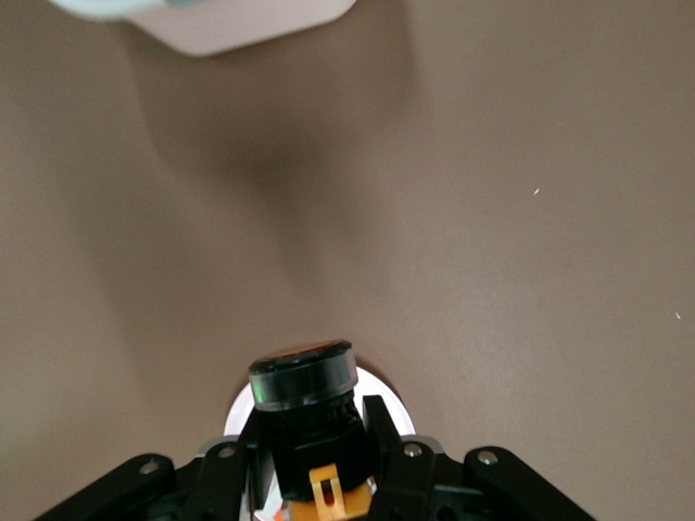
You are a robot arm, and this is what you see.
In this photo, of the surface at (216, 383) and the switch @ (310, 407), the more distant one is the surface at (216, 383).
The camera sees the surface at (159, 368) at a depth of 41.6cm.
Between the surface at (399, 355) and the surface at (328, 456), the one lying at greater depth is the surface at (399, 355).
In this image, the depth of the surface at (227, 262) is roughly 40.1cm.
